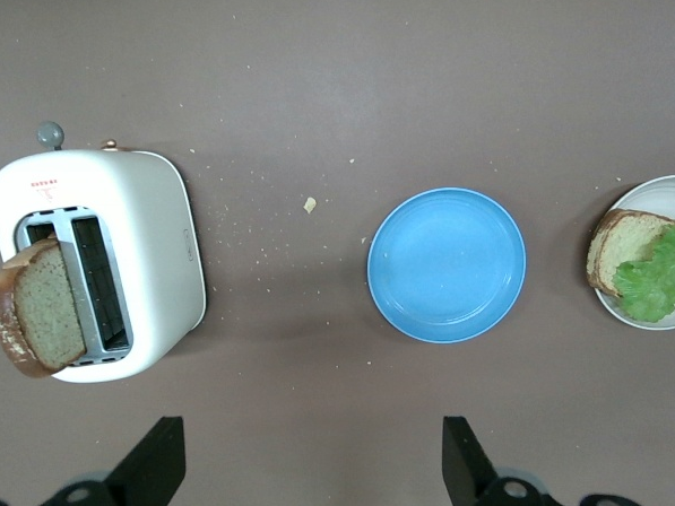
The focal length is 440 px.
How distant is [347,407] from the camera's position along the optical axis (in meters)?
0.602

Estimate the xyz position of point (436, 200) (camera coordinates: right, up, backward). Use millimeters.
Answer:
(123, 65, -542)

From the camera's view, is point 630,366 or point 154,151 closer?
point 154,151

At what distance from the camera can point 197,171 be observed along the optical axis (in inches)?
21.50

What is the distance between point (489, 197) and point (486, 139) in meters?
0.071

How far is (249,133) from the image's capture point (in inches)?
21.19

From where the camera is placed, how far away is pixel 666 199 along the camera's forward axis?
0.547 m

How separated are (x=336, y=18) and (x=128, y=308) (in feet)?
1.297

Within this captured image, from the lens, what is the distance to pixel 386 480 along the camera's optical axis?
622 millimetres

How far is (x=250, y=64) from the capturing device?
1.720 feet

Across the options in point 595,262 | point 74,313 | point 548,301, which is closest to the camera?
point 74,313

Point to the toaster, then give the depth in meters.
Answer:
(148, 245), 0.421 meters

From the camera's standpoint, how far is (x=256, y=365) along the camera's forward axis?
59.2 centimetres

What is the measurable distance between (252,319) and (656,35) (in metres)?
0.605

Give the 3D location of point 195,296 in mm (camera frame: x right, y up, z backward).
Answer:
(-171, -52, -526)

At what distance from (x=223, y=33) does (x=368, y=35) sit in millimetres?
170

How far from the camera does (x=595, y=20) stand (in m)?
0.515

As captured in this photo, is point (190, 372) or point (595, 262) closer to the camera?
point (595, 262)
